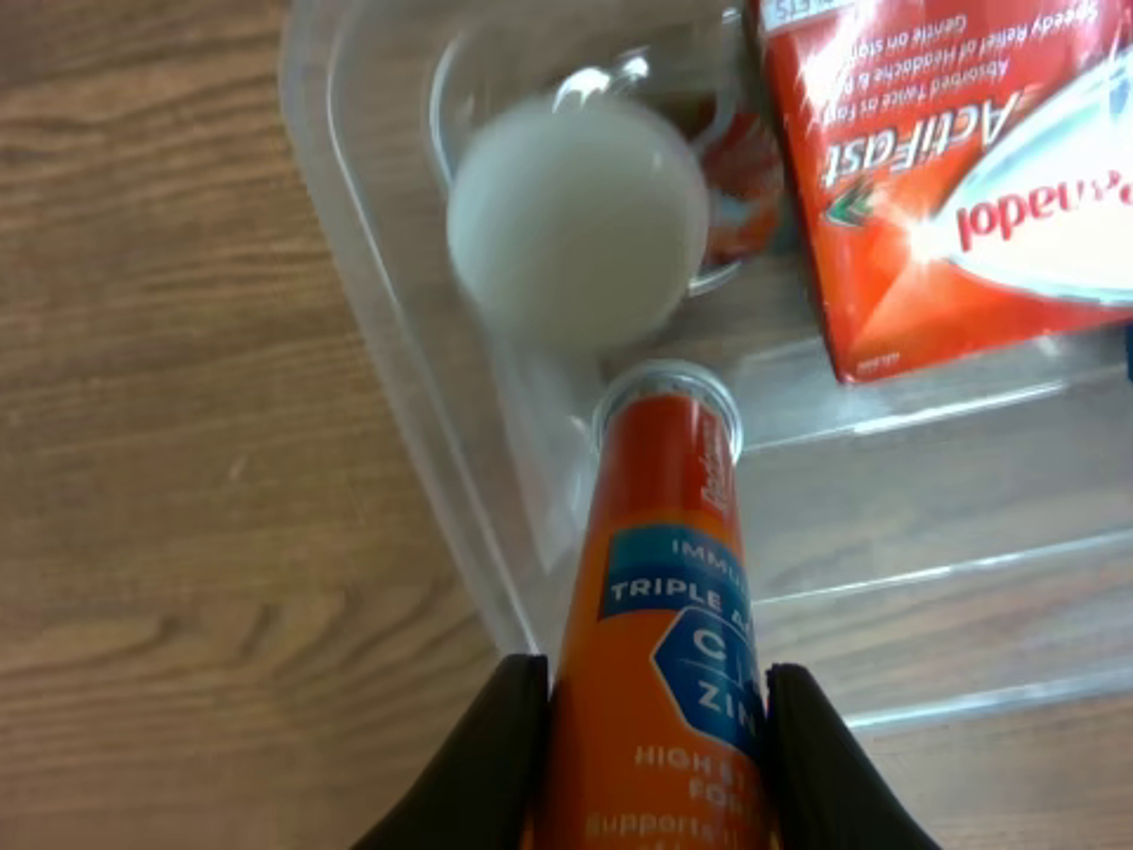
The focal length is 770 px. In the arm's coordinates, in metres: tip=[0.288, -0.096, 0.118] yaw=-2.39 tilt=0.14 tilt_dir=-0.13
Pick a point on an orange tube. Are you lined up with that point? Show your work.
Orange tube: at (655, 747)
Spot straight below the gripper: (688, 388)
Error right in the picture ≈ 0.003 m
Error up in the picture ≈ 0.009 m (measured in the arm's xy plane; from this camera angle, the point appears below the landing spot)
Picture right, in the arm's axes = (cos(yaw), sin(yaw)) = (cos(-2.39), sin(-2.39)) = (-0.731, -0.683)
Picture up, in the arm's axes = (-sin(yaw), cos(yaw)) = (0.683, -0.731)
Move = error right × picture right + error up × picture up = 0.003 × (-0.731, -0.683) + 0.009 × (0.683, -0.731) = (0.004, -0.009) m
Target = tip + move = (0.288, -0.096) + (0.004, -0.009) = (0.292, -0.105) m
Length of the move = √(0.004² + (-0.009)²) = 0.010 m
Lined up (within 0.02 m)? 0.010 < 0.02, so yes
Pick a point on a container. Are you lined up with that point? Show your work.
Container: at (1037, 541)
Spot straight below the gripper: (688, 388)
Error right in the picture ≈ 0.105 m
Error up in the picture ≈ -0.045 m
Picture right, in the arm's axes = (cos(yaw), sin(yaw)) = (cos(-2.39), sin(-2.39)) = (-0.731, -0.683)
Picture up, in the arm's axes = (-sin(yaw), cos(yaw)) = (0.683, -0.731)
Move = error right × picture right + error up × picture up = 0.105 × (-0.731, -0.683) + (-0.045) × (0.683, -0.731) = (-0.107, -0.039) m
Target = tip + move = (0.288, -0.096) + (-0.107, -0.039) = (0.181, -0.135) m
Length of the move = √((-0.107)² + (-0.039)²) = 0.114 m
Lined up (within 0.02 m)? 0.114 ≥ 0.02, so no
